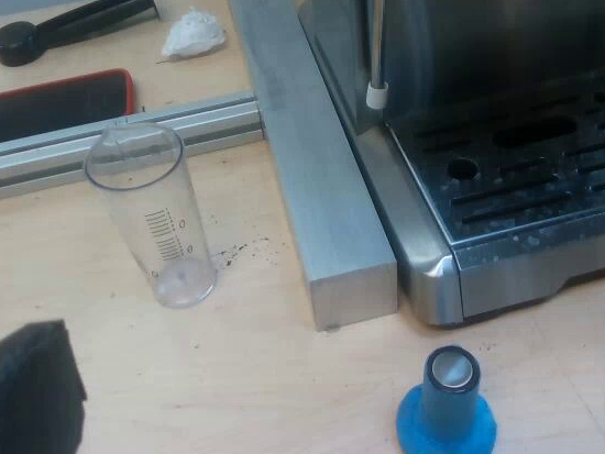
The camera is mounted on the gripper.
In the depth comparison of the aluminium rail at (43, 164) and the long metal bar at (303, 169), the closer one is the long metal bar.
